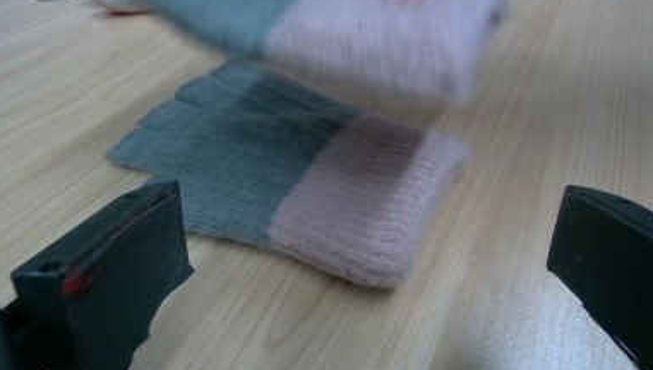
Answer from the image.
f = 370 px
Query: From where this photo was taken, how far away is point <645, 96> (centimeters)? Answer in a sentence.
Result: From where the picture was taken, point <645, 96> is about 19.8 cm away.
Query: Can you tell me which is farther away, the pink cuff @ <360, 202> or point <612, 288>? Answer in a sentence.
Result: Between the pink cuff @ <360, 202> and point <612, 288>, the more distant from the lens is the pink cuff @ <360, 202>.
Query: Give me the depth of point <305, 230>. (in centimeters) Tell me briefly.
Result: The camera sees point <305, 230> at a depth of 14.1 cm.
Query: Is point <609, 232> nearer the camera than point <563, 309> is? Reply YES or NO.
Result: YES
